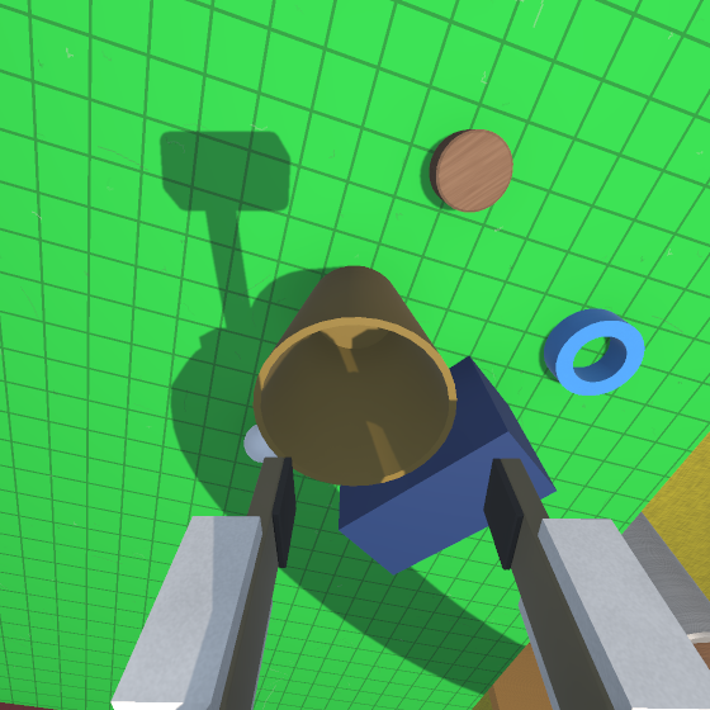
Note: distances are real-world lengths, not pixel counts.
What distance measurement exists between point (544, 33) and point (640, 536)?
52.4 centimetres

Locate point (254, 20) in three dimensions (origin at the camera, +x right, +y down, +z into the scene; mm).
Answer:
(-47, -156, 198)

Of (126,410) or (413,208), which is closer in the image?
(413,208)

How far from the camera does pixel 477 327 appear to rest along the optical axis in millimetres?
271

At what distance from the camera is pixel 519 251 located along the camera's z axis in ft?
0.816

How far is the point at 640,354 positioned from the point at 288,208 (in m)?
0.228

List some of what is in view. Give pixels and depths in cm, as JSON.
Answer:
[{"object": "cup", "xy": [355, 384], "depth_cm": 24.3}, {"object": "block", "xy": [443, 483], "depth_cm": 22.5}, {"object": "cylinder", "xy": [471, 170], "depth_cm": 20.6}]

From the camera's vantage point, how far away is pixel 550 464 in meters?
0.325

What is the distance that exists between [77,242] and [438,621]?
17.45 inches

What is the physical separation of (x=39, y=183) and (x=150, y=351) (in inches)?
4.31

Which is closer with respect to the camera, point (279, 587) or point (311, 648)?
point (279, 587)

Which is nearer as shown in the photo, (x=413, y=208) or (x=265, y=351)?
(x=413, y=208)

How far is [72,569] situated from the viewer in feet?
1.250

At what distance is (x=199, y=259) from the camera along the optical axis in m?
0.250

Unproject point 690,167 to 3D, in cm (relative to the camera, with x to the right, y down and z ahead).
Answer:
(18.0, -10.0, 22.8)

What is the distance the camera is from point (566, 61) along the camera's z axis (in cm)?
20.6

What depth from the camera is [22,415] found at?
0.302 metres

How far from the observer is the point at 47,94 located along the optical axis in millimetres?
212
